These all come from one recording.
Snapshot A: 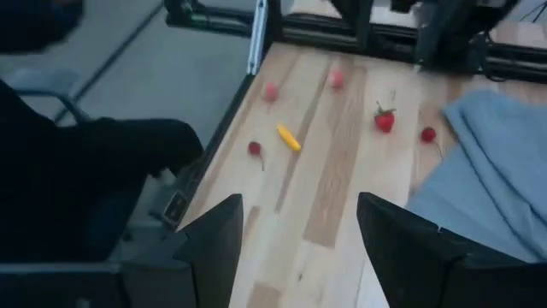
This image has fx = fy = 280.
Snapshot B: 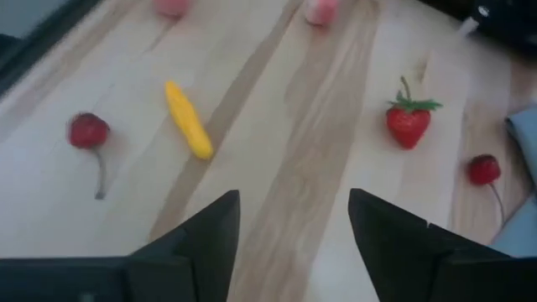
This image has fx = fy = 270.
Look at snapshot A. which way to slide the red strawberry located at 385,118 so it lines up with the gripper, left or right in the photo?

left

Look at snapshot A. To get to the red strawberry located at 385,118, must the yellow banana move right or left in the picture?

right

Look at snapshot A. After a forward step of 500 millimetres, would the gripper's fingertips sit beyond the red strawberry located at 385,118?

Yes

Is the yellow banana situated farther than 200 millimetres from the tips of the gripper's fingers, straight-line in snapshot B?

No

